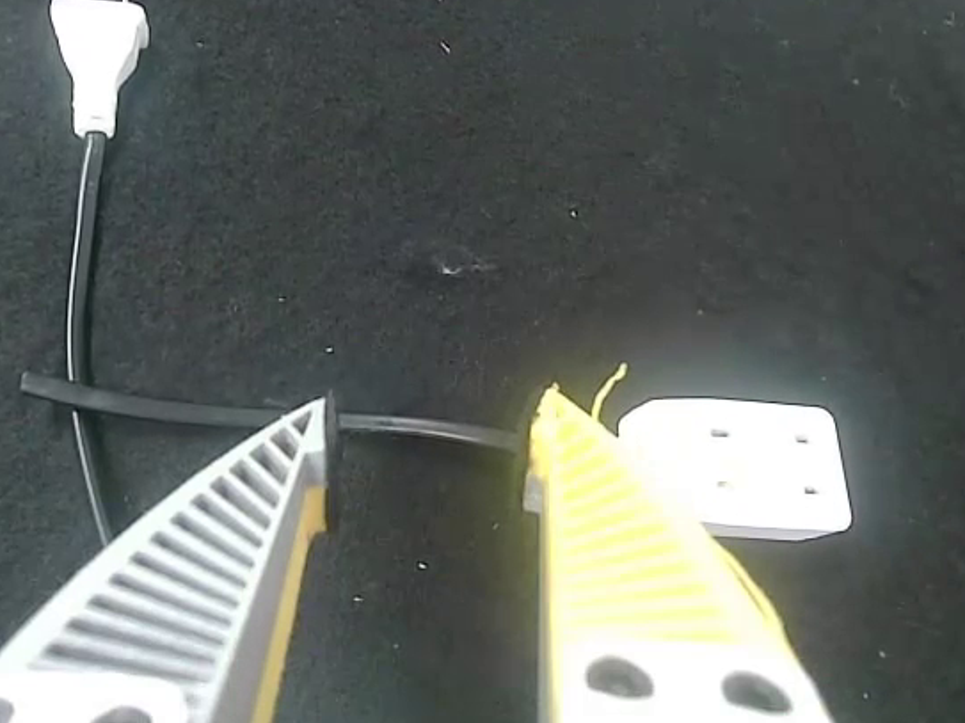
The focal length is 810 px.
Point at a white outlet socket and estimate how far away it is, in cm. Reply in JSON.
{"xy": [743, 468], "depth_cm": 18.3}
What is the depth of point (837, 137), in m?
0.27
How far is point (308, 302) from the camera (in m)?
0.20
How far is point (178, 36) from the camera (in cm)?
23.7
